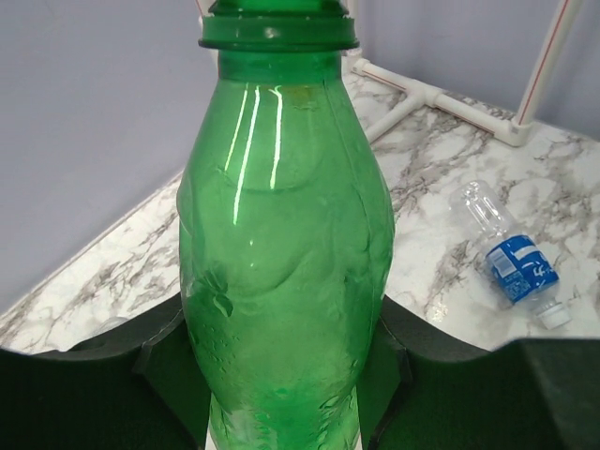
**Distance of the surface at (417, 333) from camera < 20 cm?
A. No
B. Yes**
B. Yes

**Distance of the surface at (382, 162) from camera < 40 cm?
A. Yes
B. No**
B. No

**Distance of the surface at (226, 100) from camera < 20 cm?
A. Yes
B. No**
A. Yes

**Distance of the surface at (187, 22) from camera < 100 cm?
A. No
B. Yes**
B. Yes

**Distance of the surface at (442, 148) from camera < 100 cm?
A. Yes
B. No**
A. Yes

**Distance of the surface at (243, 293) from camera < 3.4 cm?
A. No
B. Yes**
A. No

